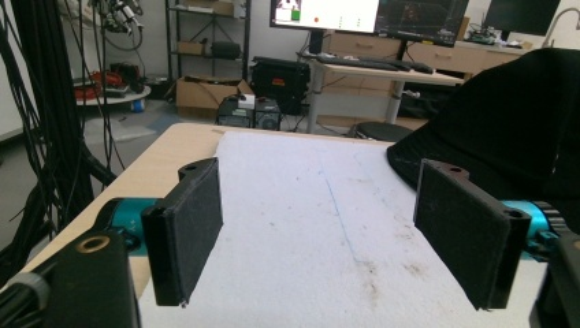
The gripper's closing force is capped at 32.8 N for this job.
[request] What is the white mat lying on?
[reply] A light wooden table
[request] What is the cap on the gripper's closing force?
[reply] The closing force is capped at 32.8 N.
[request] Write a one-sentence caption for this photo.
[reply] An open robot gripper reaches over a worktable in a cluttered lab.
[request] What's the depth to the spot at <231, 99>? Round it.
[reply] 1.8 meters.
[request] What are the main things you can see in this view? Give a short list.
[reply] Gripper jaws, table, white mat, black hat, monitors, cables, shelf
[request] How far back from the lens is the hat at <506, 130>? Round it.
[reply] 0.3 meters or so.
